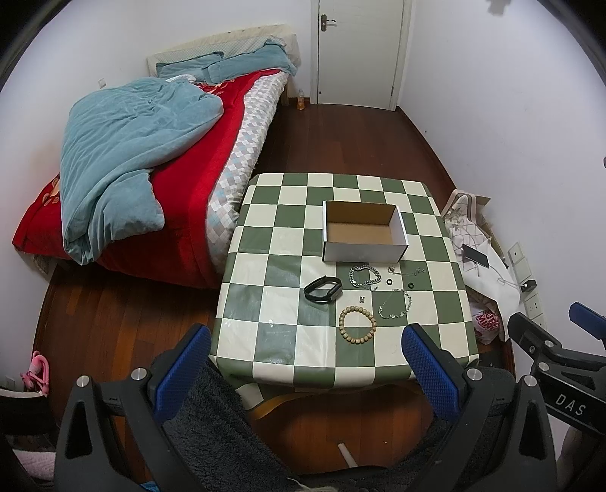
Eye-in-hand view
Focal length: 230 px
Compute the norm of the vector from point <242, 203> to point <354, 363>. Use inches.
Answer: 18.9
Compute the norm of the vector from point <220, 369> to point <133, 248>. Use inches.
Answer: 20.1
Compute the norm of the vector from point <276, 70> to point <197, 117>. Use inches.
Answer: 45.3
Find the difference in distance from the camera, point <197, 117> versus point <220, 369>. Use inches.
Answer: 12.9
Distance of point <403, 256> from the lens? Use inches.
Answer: 20.0
